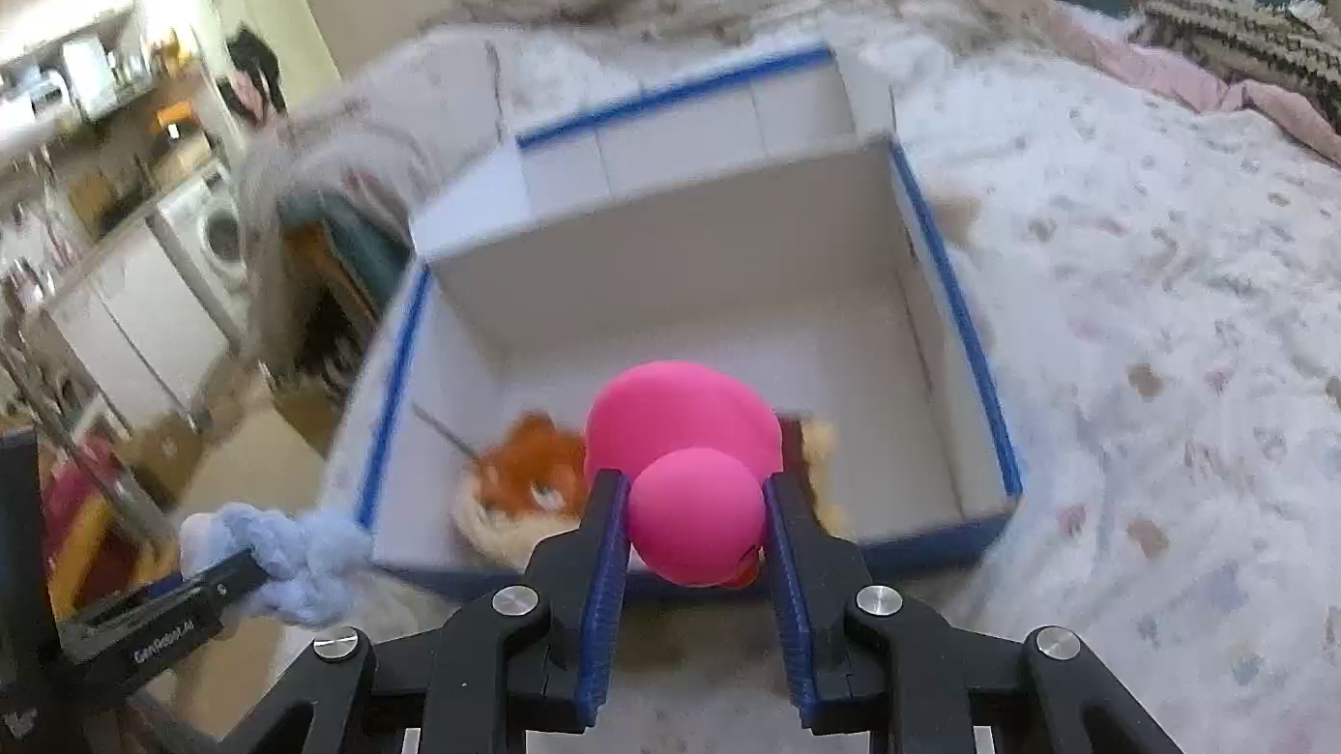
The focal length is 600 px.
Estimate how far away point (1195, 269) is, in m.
0.369
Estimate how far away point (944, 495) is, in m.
0.320
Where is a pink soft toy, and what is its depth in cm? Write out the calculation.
Pixel: (694, 444)
Opposite edges: (653, 569), (704, 368)
Size in pixels = sqrt((704 - 653)^2 + (569 - 368)^2) = 207 px
Real size ≈ 4.3 cm
Depth = focal length * real size / size in pixels = 600 * 4.3 / 207 = 12.5 cm
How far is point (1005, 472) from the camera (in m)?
0.211
